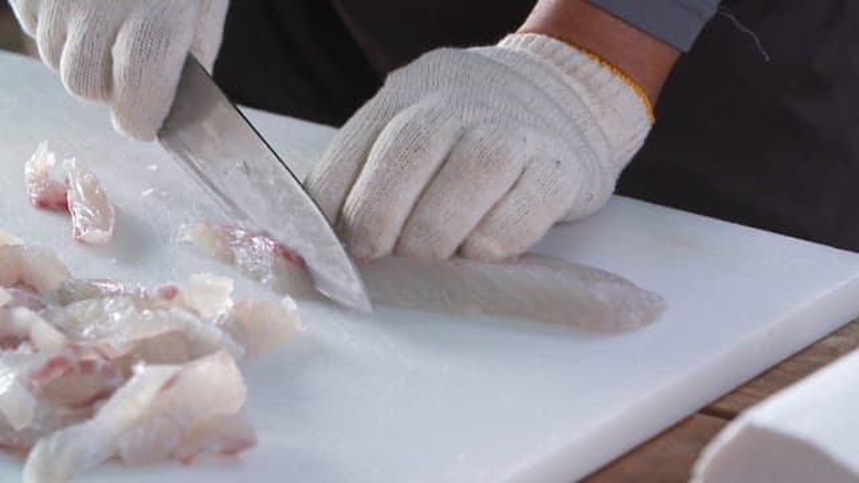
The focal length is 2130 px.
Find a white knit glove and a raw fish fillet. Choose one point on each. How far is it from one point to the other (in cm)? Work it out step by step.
White knit glove: pixel (479, 152), depth ≈ 97.9 cm
Raw fish fillet: pixel (458, 285), depth ≈ 96.8 cm
Offset in the image plane ≈ 6.2 cm
Depth offset = 97.9 − 96.8 = 1.1 cm
Total distance = √(offset in the image plane² + depth offset²) = √(6.2² + 1.1²) = 6.3 cm
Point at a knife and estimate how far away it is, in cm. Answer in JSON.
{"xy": [255, 181], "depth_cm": 100.6}
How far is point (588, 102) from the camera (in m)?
1.04
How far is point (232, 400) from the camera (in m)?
0.86
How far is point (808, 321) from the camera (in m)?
0.96
